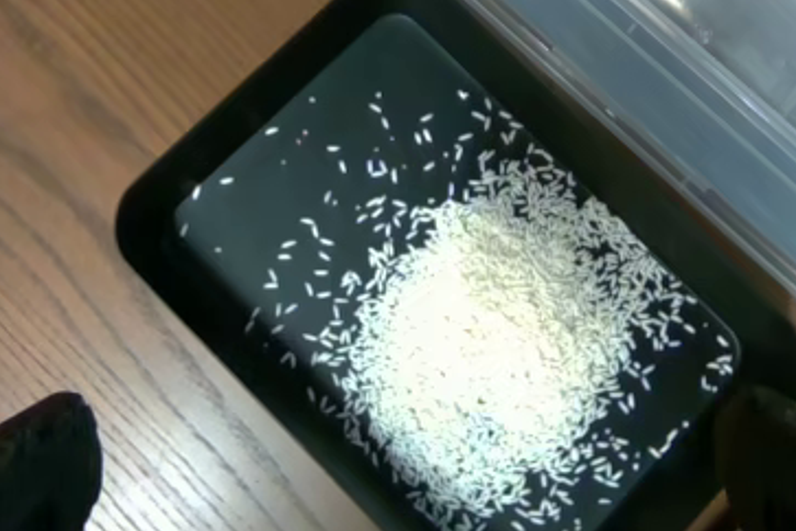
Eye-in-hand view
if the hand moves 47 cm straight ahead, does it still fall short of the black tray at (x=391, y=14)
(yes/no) no
